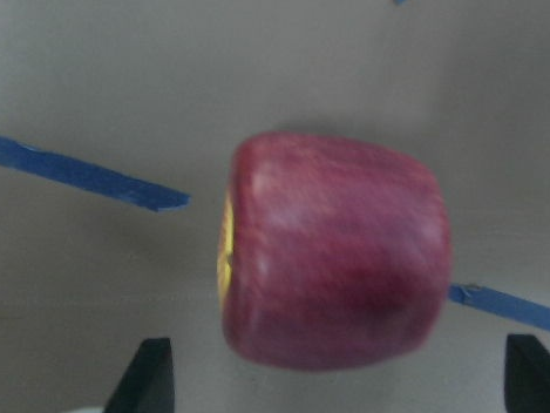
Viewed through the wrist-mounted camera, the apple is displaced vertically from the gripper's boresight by 26 mm up.
